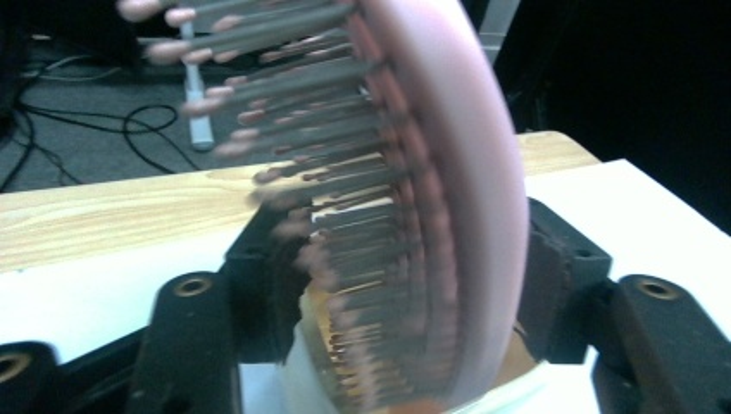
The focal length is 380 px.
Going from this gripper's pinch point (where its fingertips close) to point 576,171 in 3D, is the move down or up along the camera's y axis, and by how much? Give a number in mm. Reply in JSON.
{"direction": "up", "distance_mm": 48}

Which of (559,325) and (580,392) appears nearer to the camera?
(559,325)

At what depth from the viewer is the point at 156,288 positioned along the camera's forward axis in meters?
0.233

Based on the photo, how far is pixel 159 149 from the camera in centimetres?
125.6

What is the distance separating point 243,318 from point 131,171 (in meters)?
1.302

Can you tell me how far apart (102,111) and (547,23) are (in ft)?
5.070

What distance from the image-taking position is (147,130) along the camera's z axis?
1313 mm

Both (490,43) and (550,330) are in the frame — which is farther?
(490,43)

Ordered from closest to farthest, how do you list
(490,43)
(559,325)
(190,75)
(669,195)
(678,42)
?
(559,325) < (669,195) < (678,42) < (190,75) < (490,43)

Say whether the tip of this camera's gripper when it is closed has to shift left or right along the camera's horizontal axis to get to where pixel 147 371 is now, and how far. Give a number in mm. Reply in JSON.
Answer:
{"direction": "left", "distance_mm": 40}

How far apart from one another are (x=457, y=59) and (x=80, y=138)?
1.521 m

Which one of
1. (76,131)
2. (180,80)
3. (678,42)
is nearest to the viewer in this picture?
(678,42)

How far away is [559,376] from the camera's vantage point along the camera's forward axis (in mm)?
241

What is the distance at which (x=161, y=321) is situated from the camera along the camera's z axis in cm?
6.2

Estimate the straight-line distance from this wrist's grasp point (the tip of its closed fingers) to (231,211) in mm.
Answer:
235

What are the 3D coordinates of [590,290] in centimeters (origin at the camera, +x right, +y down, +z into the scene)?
(4.7, 1.7, 7.8)

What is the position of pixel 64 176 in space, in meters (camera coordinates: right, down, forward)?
(-0.892, -0.091, 1.100)

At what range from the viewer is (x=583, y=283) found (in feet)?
0.254

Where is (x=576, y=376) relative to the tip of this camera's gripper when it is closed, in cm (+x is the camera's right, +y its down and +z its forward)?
(12.8, 10.3, 12.9)

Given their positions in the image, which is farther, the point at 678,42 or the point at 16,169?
the point at 16,169

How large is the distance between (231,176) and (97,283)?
14.5 cm

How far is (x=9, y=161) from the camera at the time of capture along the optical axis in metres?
1.105

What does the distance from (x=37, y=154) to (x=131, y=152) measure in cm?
25.6

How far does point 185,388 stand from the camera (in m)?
0.050

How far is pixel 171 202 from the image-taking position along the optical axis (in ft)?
1.016

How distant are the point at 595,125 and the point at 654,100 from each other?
7.31 inches

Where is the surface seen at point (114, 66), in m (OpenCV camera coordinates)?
(-1.052, -0.592, 1.556)
